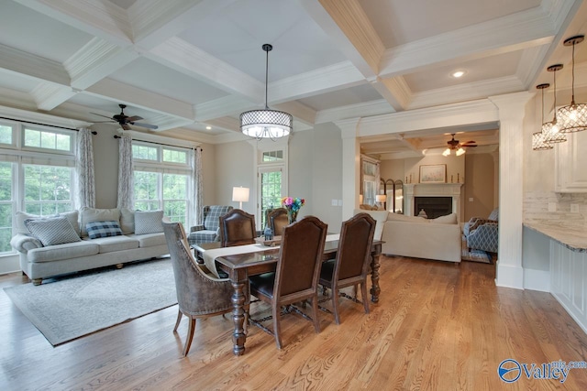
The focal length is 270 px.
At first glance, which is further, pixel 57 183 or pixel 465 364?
pixel 57 183

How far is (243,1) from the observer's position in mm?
2236

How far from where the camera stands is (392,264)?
15.8 feet

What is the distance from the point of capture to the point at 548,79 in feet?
10.3

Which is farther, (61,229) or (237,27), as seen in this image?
(61,229)

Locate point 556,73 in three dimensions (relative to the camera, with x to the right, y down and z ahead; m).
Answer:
(2.94, -1.36, 3.04)

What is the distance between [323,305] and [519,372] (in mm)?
1720

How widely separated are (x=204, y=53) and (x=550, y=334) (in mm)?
4392

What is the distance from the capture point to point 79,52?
311 cm

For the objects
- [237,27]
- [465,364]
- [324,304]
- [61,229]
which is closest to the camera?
[465,364]

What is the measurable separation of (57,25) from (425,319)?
4.57 metres

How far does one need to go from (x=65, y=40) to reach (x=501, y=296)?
5.75 meters

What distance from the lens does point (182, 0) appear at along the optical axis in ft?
6.75

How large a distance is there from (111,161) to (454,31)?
234 inches

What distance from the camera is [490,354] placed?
6.85 feet

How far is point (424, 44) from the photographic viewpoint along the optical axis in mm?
2820

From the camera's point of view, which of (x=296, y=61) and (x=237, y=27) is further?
(x=296, y=61)

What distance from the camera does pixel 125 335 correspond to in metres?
2.40

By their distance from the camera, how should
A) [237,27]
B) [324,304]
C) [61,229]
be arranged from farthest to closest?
[61,229] > [324,304] > [237,27]

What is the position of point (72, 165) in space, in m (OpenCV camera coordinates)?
(-4.00, -0.55, 4.93)

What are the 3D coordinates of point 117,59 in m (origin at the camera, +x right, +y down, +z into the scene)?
(-1.83, -1.42, 2.84)

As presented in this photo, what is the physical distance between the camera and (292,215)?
9.77ft

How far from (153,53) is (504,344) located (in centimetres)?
411
